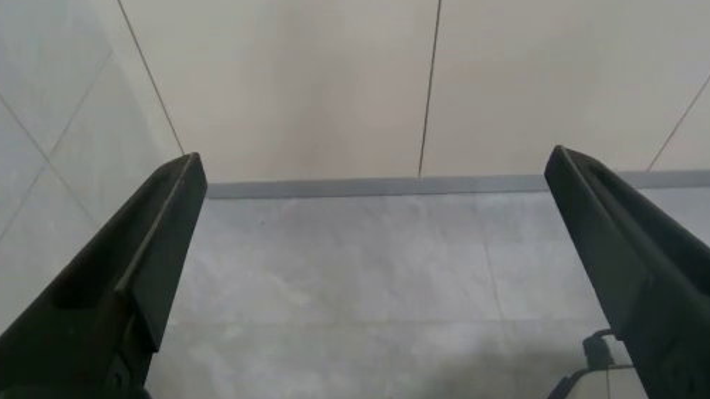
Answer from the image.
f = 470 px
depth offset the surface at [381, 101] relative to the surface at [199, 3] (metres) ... 0.129
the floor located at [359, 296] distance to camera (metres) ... 0.778
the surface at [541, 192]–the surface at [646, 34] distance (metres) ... 0.380
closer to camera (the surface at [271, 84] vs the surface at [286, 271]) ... surface at [271, 84]
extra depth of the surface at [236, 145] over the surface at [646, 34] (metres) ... 0.118
